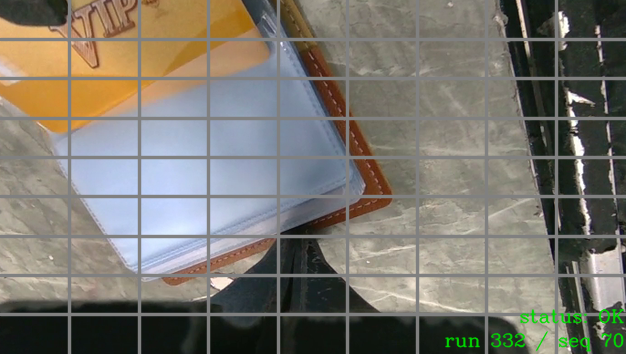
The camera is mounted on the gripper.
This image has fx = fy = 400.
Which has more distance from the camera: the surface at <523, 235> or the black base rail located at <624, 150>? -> The surface at <523, 235>
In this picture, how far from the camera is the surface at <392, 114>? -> About 12.3 centimeters
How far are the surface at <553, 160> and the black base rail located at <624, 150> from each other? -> About 1.9 centimeters
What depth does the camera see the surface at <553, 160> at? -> About 12.2 centimeters
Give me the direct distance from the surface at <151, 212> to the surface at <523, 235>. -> About 13.1 centimeters
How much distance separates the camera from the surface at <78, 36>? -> About 10.6 centimeters
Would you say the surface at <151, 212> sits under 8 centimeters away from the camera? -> No
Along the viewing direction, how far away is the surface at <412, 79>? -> About 11.7 centimeters
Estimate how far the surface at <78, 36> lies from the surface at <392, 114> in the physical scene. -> About 9.1 centimeters
